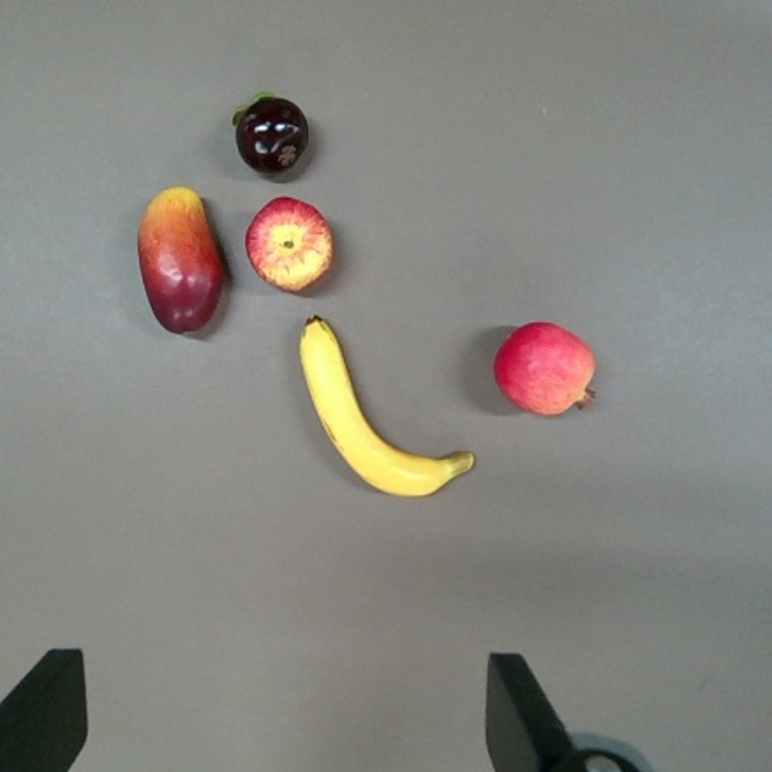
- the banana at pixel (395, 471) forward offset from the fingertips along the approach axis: 0.427 m
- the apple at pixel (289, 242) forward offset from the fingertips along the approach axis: 0.403 m
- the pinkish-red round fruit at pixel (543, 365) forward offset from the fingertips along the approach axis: 0.387 m
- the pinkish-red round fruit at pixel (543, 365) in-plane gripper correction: right by 0.181 m, up by 0.080 m
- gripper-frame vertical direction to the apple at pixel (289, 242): up
